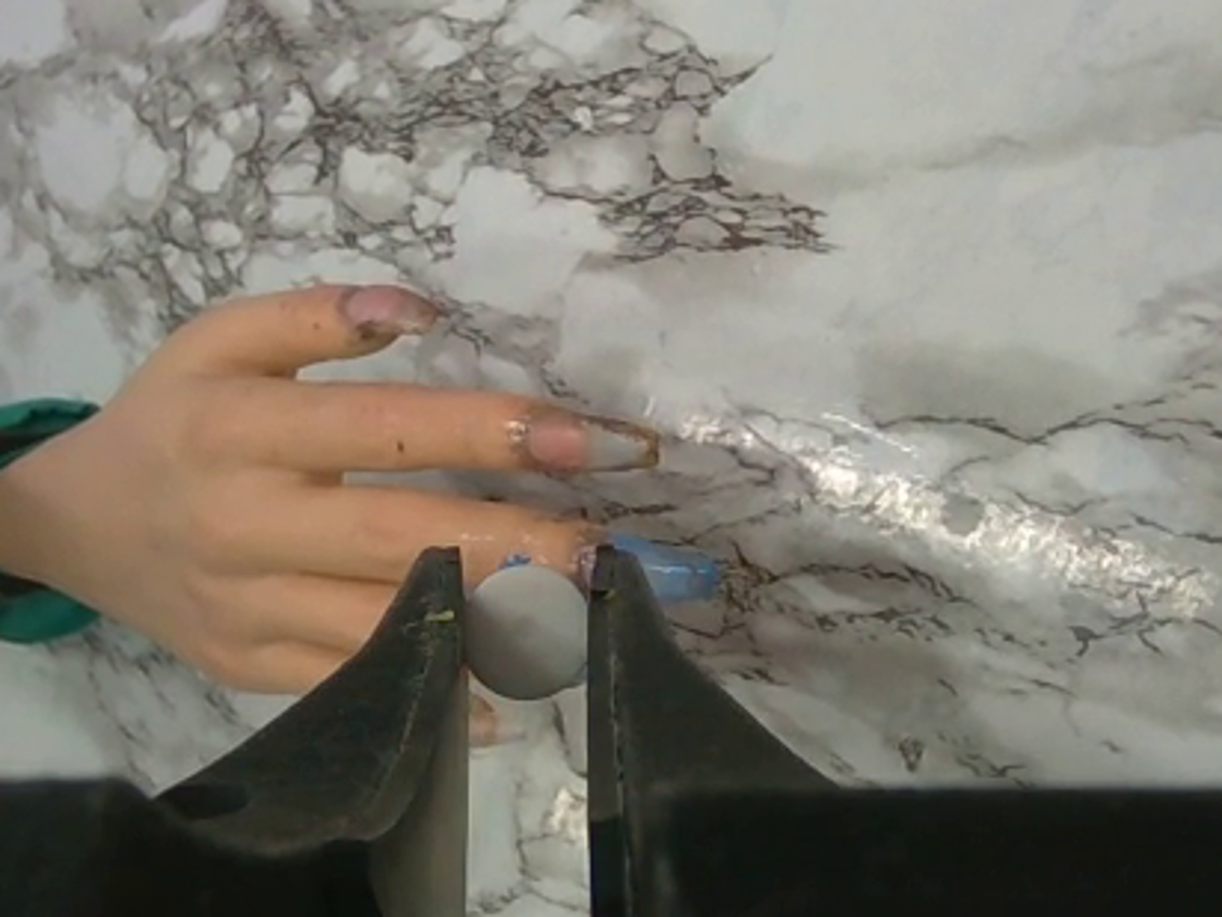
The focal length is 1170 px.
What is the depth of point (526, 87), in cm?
35.0
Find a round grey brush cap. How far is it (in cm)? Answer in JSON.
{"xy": [529, 612], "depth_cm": 13.7}
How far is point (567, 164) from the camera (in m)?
0.33
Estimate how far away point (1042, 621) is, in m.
0.23
